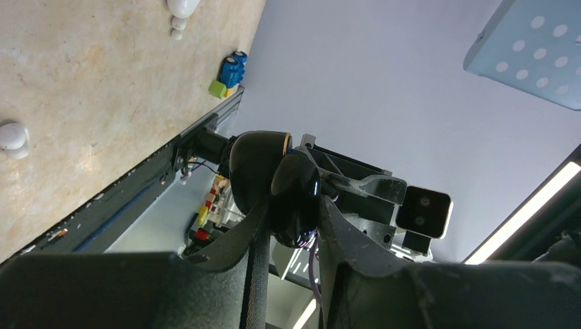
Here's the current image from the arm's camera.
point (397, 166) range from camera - 0.923 metres
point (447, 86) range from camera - 0.788 metres
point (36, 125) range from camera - 0.231 metres
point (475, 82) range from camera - 0.773 metres
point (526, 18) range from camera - 0.513 metres
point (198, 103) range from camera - 0.568 metres
